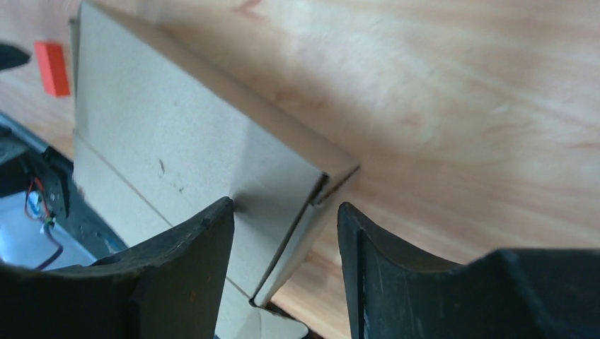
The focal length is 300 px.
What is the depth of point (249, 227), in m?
0.147
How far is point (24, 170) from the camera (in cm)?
40.7
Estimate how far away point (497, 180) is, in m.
0.132
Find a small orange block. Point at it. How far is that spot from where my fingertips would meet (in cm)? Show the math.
Where the fingertips would meet: pixel (284, 204), depth ≈ 14.9 cm
Small orange block: pixel (49, 49), depth ≈ 28.9 cm
Forward = object depth - fingertip depth = 28.9 - 14.9 = 14.0 cm
Right of the fingertips ≈ -23.2 cm
Down from the fingertips ≈ -13.1 cm
Straight-line distance = √(forward² + right² + down²) = √(14.0² + (-23.2)² + (-13.1)²) = 30.1 cm
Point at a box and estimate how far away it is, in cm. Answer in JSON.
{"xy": [186, 141], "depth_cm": 15.4}
